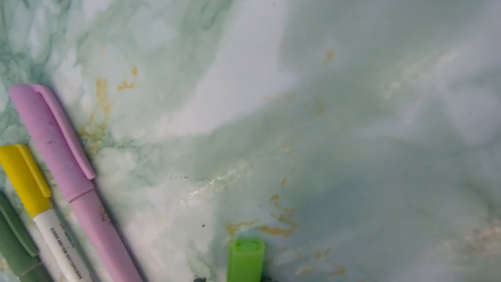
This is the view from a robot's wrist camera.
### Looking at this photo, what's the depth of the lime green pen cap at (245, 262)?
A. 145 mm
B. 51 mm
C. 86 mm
C

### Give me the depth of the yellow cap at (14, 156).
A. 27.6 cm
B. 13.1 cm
B

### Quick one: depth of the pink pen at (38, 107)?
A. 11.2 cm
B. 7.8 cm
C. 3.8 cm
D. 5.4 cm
A

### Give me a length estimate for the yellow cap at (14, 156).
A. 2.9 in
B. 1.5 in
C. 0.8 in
B

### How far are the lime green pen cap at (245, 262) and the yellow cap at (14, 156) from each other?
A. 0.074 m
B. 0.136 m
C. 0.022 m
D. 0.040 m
B

